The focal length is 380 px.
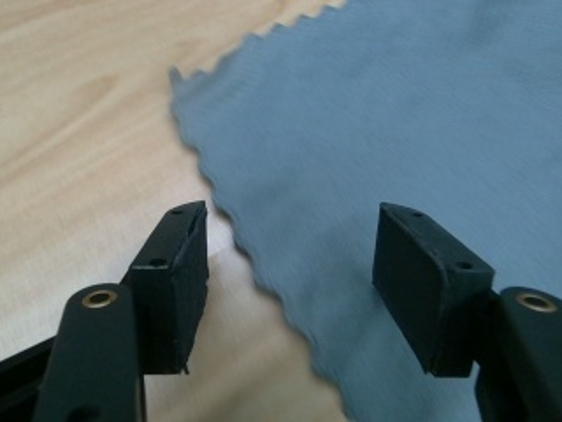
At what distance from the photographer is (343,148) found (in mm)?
136

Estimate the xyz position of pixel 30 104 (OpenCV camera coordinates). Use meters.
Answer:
(-0.093, -0.039, 0.135)

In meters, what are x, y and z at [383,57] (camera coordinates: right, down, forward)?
(0.042, -0.063, 0.159)

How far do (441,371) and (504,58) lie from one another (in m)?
0.144

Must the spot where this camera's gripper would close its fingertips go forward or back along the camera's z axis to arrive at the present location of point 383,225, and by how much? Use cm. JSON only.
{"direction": "back", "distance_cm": 2.2}

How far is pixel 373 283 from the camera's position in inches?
4.46

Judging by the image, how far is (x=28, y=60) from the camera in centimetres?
14.5

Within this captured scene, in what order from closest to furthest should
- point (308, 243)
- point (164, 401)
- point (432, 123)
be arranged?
point (164, 401) → point (308, 243) → point (432, 123)

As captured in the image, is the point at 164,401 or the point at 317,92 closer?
the point at 164,401

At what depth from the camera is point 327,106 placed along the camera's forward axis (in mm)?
144

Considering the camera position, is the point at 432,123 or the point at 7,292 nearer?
the point at 7,292

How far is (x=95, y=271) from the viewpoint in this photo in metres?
0.108

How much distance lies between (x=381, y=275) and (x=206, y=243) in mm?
47

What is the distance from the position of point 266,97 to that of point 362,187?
50 millimetres

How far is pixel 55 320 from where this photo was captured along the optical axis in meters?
0.101

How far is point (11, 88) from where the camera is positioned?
13.7cm

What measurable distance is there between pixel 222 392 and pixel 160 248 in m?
0.046

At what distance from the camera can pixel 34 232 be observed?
4.40 inches

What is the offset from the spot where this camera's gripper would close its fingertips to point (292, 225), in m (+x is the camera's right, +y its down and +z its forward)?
(0.002, -0.003, 0.006)

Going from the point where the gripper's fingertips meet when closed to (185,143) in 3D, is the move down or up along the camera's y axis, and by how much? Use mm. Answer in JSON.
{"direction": "up", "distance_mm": 31}

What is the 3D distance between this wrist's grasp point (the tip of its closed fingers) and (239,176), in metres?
0.028

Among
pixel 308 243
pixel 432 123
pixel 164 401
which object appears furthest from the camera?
pixel 432 123

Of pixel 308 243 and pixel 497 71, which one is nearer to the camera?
pixel 308 243

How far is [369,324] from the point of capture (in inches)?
4.24

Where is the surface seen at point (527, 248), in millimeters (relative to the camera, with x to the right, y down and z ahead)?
(76, 12, 123)

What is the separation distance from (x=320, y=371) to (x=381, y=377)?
0.053 ft
